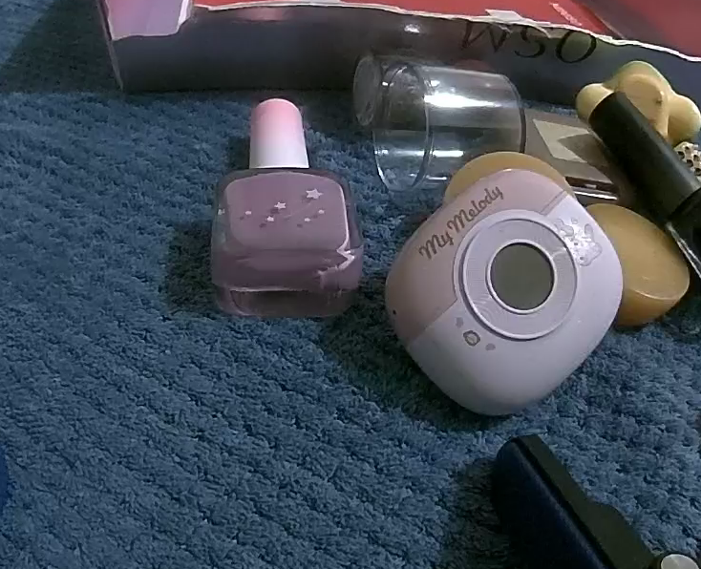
depth from camera for the spot at (462, 407)
I need it in millimetres.
128
Determine whether the spot at (76, 268) or the spot at (175, 471) is closer to the camera.
spot at (175, 471)
Camera-to-spot at (612, 85) range? I need it in millimetres.
192
The spot at (583, 385) or the spot at (172, 511), farther from camera?
spot at (583, 385)
Depth to the spot at (690, 154), please. I need it in millimetres.
179
how far is it the spot at (690, 154) to the spot at (172, 511)
I need it in millimetres.
193
How much is the distance from the spot at (76, 268) to the spot at (462, 407)? I need it in millimetres.
101
